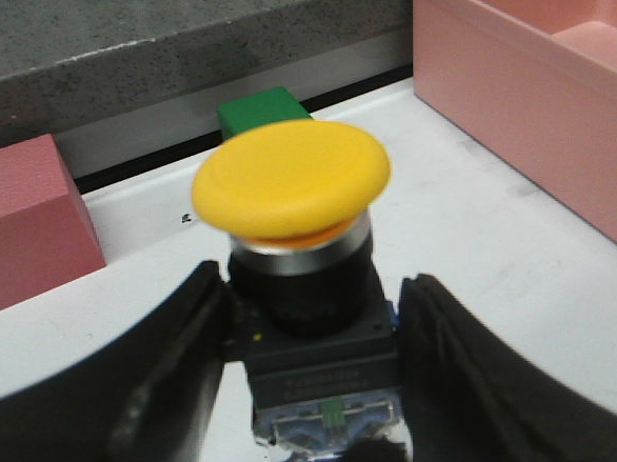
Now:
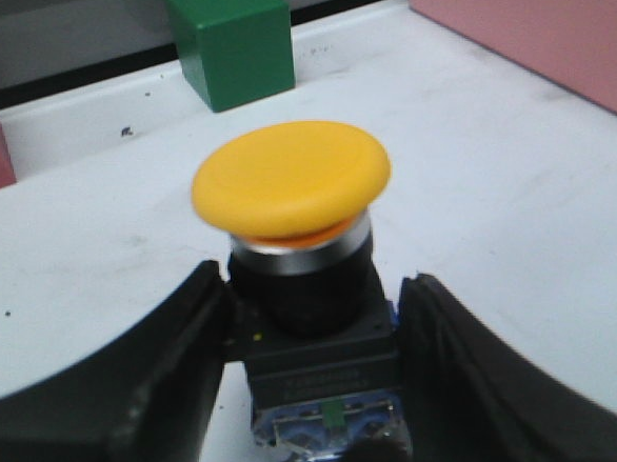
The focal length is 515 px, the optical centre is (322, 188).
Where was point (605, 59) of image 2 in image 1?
[564, 172]
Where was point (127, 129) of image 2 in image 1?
[187, 216]
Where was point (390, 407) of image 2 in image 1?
moved
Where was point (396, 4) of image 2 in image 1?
[404, 88]
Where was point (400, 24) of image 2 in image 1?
[406, 110]
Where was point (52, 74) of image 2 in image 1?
[124, 163]
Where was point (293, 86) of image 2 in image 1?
hidden
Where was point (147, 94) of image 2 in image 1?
hidden
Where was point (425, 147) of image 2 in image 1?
[419, 239]
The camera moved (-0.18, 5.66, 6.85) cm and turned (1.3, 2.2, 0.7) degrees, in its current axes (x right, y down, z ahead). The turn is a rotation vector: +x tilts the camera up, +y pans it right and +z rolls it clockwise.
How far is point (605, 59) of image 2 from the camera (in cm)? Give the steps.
In image 1: (564, 172)
Lens distortion: small
With the camera's turn undone = (564, 172) rotated by (-1.3, -2.2, -0.7) degrees = (540, 181)
Disparity in y = 181 − 59 = 122 px
Pixels from centre = 181 − 188 = -7 px
Depth = (focal length × move down − pixels from centre × move ahead) ÷ disparity = (515 × 5.66 − (-7) × 6.85) ÷ 122 = (2914.9 − (-47.95)) ÷ 122 = 2962.85 ÷ 122 = 24.3 cm
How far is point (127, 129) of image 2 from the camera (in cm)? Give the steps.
In image 1: (187, 216)
Lens distortion: small
With the camera's turn undone = (187, 216) rotated by (-1.3, -2.2, -0.7) degrees = (166, 230)
Disparity in y = 230 − 129 = 101 px
Pixels from centre = 230 − 188 = 42 px
Depth = (focal length × move down − pixels from centre × move ahead) ÷ disparity = (515 × 5.66 − 42 × 6.85) ÷ 101 = (2914.9 − 287.7) ÷ 101 = 2627.2 ÷ 101 = 26.0 cm
